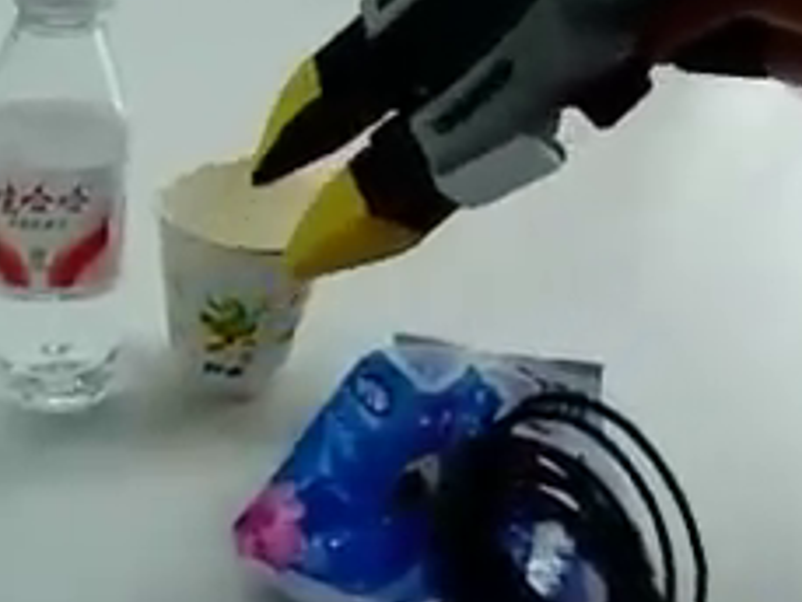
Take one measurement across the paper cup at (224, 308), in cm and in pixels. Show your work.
True span ≈ 9.3 cm
Opposite edges: (215, 389), (243, 163)
Span in the image = √((243 − 215)² + (389 − 163)²) = 228 px
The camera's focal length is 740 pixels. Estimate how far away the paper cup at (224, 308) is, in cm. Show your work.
Depth = focal length × true span ÷ span in the image = 740 × 9.3 ÷ 228 = 30.2 cm
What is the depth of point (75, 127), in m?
0.203
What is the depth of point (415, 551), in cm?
23.4
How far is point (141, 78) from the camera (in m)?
0.540
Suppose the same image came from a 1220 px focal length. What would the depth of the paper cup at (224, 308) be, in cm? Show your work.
Depth = focal length × true span ÷ span in the image = 1220 × 9.3 ÷ 228 = 49.8 cm
